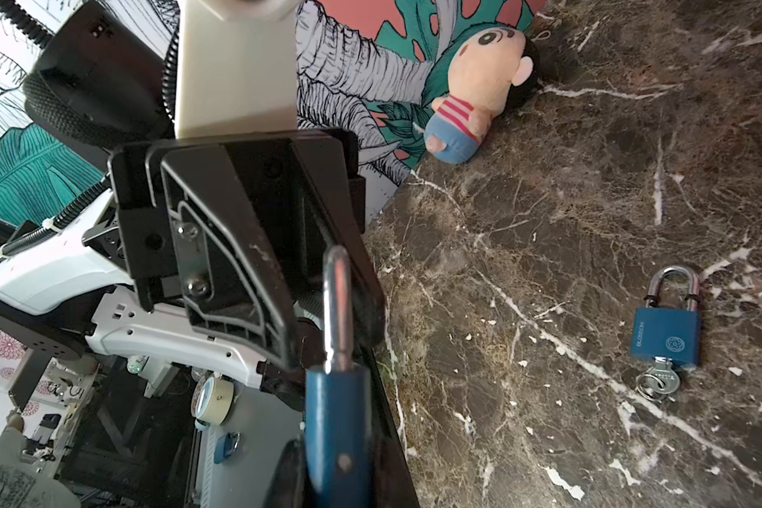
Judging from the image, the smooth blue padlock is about three inches long.
